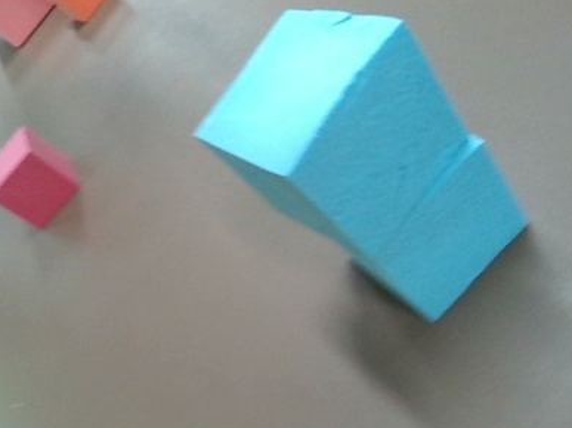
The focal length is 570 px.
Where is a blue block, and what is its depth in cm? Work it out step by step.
Pixel: (467, 219)
Opposite edges: (391, 290), (503, 178)
Size in the image = √((503 − 391)² + (290 − 178)²) = 158 px
Actual size ≈ 6.3 cm
Distance = focal length × actual size ÷ size in the image = 570 × 6.3 ÷ 158 = 22.7 cm
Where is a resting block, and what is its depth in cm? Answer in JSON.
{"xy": [30, 179], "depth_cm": 51.7}
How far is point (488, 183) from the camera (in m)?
0.223
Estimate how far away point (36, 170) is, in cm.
51.4
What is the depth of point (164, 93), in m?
0.521
